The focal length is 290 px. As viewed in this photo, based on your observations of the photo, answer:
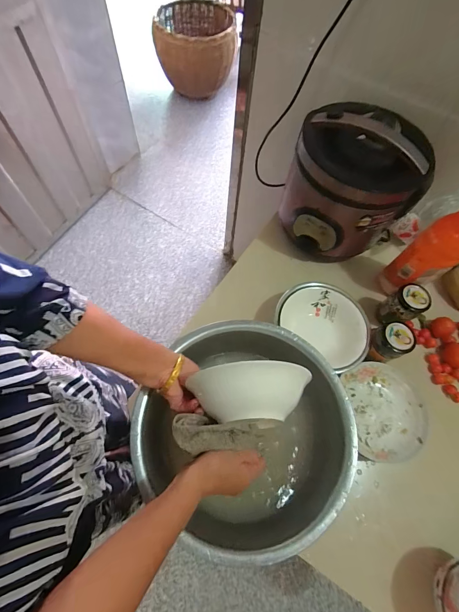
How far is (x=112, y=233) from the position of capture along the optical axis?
138.7cm

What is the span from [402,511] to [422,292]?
40.7cm

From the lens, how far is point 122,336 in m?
0.370

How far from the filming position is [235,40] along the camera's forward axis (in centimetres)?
153.0

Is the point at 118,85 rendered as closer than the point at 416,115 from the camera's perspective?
No

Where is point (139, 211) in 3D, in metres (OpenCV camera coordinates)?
(-0.441, -0.465, 1.447)

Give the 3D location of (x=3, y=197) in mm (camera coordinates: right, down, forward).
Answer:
(-837, -404, 1090)

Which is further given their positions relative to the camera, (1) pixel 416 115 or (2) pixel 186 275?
(2) pixel 186 275

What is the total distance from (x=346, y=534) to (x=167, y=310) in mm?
961

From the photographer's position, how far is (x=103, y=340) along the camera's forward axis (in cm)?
35.6

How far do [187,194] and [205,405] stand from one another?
1.355 m

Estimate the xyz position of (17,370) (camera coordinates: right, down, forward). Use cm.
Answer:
(-17.1, 5.2, 23.6)

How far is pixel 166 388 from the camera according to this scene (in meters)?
0.409

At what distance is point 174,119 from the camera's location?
166.2 cm

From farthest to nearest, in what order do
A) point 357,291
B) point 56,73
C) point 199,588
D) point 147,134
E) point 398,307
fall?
point 147,134 → point 56,73 → point 199,588 → point 357,291 → point 398,307

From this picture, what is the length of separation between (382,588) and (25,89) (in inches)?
59.31

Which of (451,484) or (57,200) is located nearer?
(451,484)

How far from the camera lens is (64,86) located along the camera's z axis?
1128 millimetres

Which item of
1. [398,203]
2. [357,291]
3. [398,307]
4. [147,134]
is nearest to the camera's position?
[398,203]

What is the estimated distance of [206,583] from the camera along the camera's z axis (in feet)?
2.954

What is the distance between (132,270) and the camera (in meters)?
1.325

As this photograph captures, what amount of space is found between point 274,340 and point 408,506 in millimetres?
396

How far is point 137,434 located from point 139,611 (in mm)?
862
